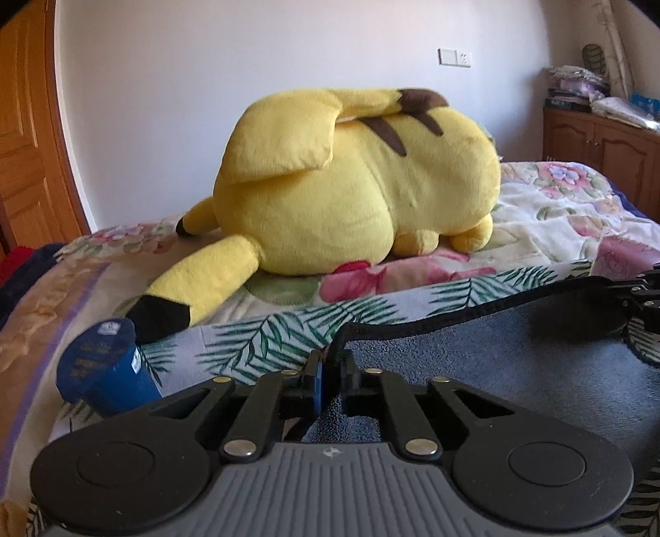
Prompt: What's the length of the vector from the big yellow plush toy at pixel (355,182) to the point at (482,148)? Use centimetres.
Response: Around 17.8 cm.

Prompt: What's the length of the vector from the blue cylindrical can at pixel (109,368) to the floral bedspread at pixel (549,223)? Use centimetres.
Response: Around 58.9 cm.

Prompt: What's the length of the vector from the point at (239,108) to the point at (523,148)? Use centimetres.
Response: Around 141.5 cm.

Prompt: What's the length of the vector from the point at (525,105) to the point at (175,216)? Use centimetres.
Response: Around 164.8 cm.

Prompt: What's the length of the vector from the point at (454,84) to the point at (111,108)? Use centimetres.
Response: Around 157.8 cm.

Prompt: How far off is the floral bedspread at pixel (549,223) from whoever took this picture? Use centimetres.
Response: The depth is 42.0 cm.

